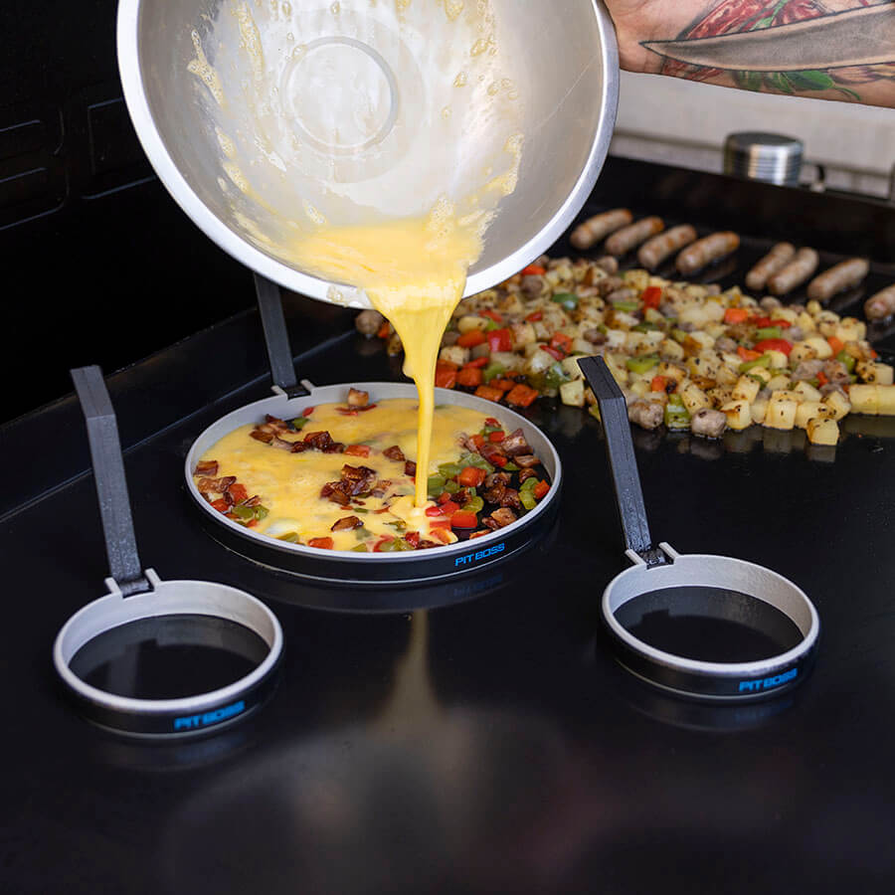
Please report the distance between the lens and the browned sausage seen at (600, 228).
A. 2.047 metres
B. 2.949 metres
A
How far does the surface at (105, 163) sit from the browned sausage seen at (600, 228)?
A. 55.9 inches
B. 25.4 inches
B
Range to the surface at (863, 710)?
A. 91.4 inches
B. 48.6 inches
B
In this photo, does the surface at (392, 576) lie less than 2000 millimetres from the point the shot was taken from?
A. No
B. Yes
B
